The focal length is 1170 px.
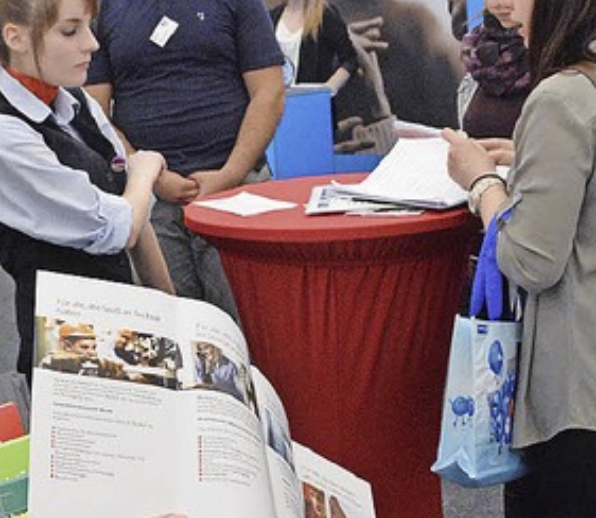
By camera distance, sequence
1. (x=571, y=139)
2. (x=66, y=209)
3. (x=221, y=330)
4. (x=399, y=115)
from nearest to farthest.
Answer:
1. (x=221, y=330)
2. (x=571, y=139)
3. (x=66, y=209)
4. (x=399, y=115)

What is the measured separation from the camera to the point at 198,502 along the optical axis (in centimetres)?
113

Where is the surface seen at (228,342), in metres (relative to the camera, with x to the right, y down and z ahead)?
(-0.08, 0.09, 1.33)

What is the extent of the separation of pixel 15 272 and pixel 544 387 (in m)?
1.32

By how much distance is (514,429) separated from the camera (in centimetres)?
219

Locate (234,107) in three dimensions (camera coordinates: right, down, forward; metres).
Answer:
(-0.21, -0.50, 3.83)

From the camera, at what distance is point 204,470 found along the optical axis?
1154 millimetres

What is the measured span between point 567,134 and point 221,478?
110 cm

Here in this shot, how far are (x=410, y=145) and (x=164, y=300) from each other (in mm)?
1442

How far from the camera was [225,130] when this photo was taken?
12.5 ft

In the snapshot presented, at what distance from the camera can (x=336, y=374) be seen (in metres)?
2.20

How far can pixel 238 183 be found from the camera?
376 cm

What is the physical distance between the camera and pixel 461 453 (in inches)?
82.4

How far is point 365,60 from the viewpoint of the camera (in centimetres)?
524

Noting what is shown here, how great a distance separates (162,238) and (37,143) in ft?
3.24

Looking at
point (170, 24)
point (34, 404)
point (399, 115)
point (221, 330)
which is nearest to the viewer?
point (34, 404)

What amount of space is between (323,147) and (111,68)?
1.56 meters

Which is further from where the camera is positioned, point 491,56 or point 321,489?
point 491,56

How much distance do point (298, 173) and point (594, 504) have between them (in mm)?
3204

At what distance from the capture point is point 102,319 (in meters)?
1.19

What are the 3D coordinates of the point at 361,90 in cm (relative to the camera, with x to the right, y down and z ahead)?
(29, -77, 530)

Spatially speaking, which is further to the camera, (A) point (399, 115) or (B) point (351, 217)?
(A) point (399, 115)

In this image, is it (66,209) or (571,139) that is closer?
(571,139)
